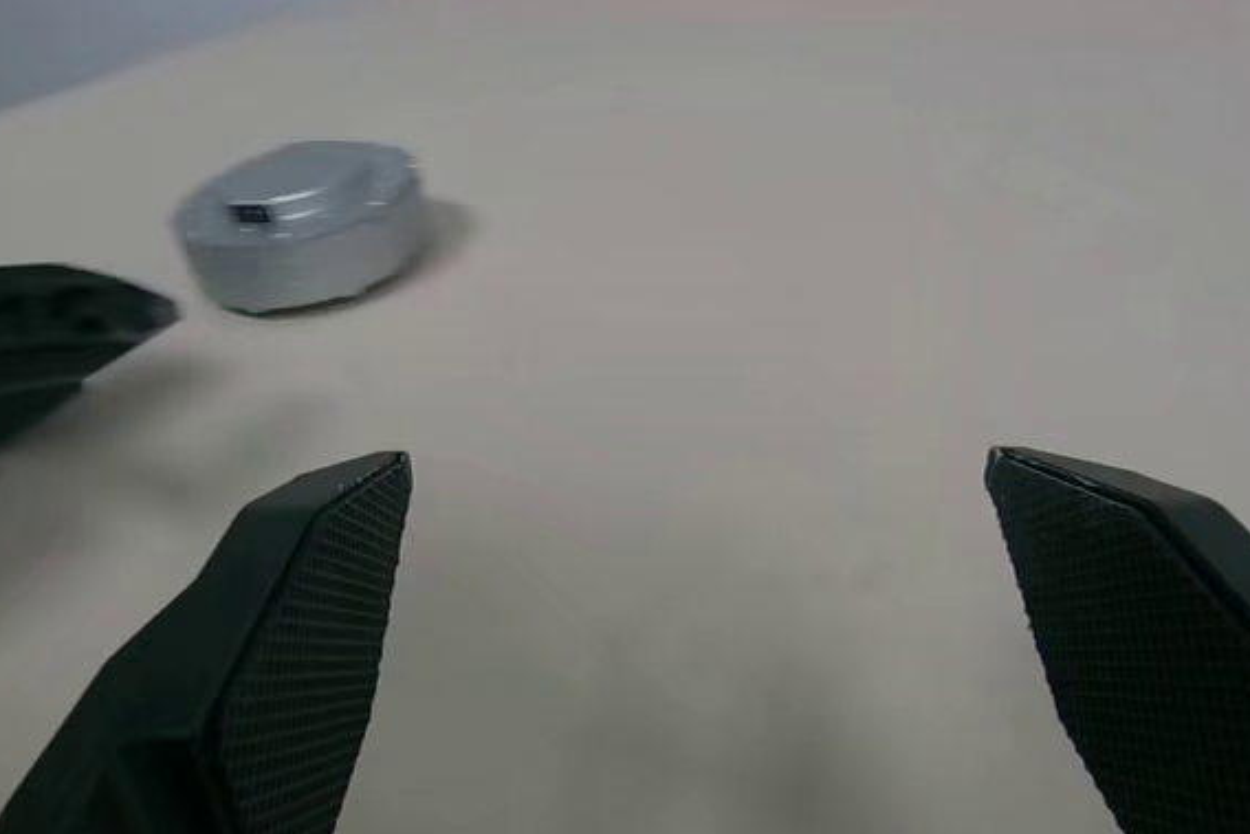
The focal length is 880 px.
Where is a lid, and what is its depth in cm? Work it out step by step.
Position in the image: (304, 225)
Edges: (184, 251), (424, 198)
Size in pixels = sqrt((424 - 184)**2 + (251 - 198)**2) = 246 px
Physical size ~ 8.6 cm
Depth = focal length * physical size / size in pixels = 880 * 8.6 / 246 = 30.8 cm
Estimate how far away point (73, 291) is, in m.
0.23
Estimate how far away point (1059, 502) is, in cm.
8.8
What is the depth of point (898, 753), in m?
0.15
